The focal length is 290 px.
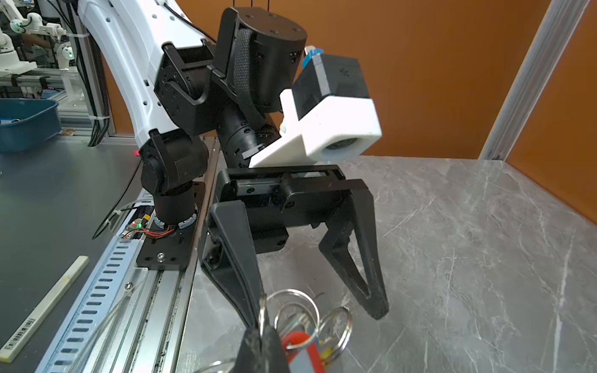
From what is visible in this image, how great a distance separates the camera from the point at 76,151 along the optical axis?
0.59 meters

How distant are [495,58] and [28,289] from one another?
3.171 feet

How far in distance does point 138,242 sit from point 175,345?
171mm

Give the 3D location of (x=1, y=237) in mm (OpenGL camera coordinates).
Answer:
(-441, -72, -374)

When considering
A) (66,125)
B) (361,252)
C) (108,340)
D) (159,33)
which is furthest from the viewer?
(66,125)

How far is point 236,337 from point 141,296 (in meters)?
0.13

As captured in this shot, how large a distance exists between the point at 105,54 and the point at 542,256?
710mm

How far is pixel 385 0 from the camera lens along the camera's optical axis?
24.49 inches

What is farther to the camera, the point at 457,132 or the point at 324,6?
the point at 457,132

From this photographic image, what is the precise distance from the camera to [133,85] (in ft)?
1.13

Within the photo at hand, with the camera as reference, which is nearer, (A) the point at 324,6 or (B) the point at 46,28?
(A) the point at 324,6

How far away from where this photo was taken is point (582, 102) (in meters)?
0.66

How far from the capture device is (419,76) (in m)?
0.71

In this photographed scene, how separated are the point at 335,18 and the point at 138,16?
1.500ft

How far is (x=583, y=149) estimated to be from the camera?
661mm

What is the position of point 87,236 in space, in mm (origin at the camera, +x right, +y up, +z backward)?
(-323, -71, -405)

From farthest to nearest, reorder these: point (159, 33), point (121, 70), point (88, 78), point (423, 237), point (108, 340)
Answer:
point (88, 78) > point (423, 237) > point (121, 70) > point (108, 340) > point (159, 33)

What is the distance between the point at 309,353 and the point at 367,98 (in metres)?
0.11

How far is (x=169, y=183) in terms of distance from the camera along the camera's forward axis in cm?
35.7

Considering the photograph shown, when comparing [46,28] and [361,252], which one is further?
[46,28]

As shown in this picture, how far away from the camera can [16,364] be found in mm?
261

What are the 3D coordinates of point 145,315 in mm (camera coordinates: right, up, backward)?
(-186, -146, -332)

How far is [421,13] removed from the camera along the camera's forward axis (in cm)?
64.7
